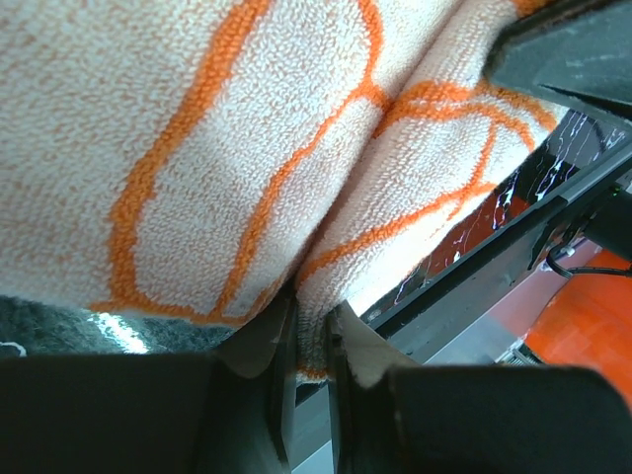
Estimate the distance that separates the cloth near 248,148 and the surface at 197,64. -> Straight line: 0.8 in.
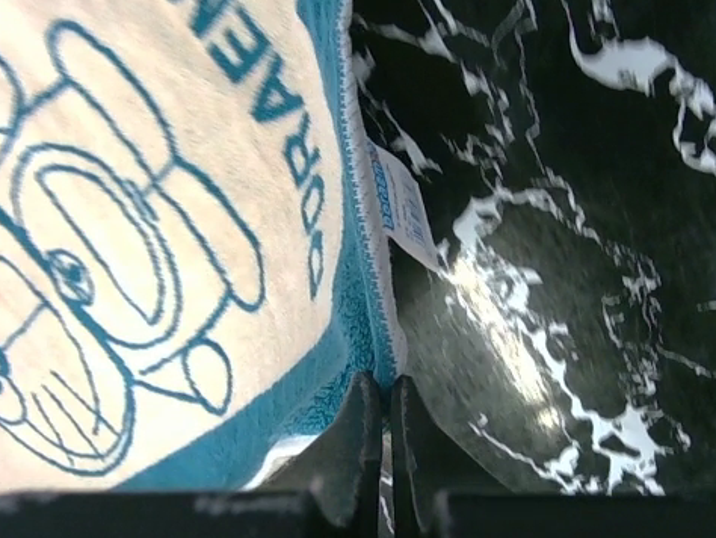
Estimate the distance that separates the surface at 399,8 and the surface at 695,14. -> Straight line: 4.1 in.
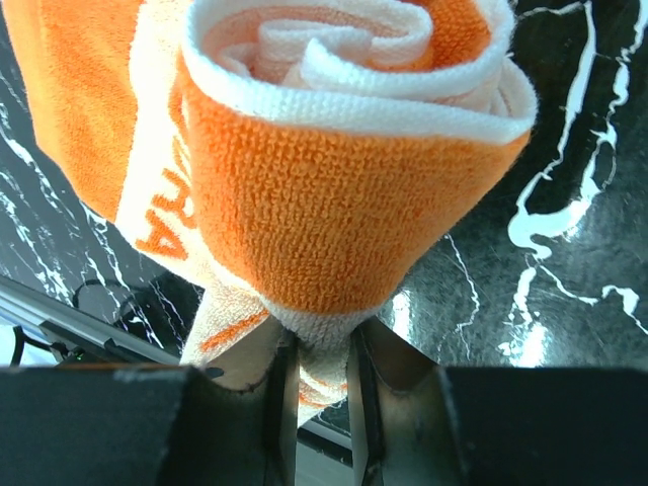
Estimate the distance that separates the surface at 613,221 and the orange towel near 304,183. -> Straight line: 4.2 in.
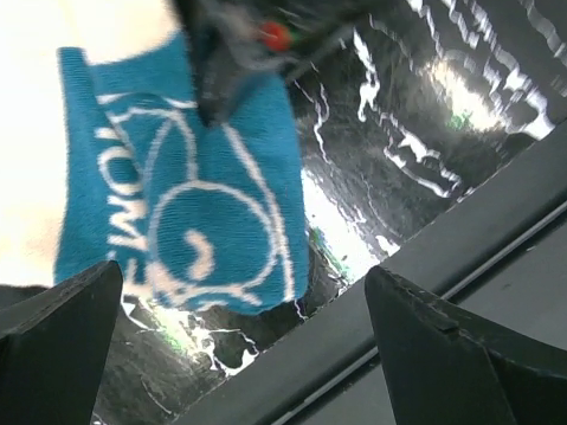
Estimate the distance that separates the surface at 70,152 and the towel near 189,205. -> Straight line: 3.7 in.
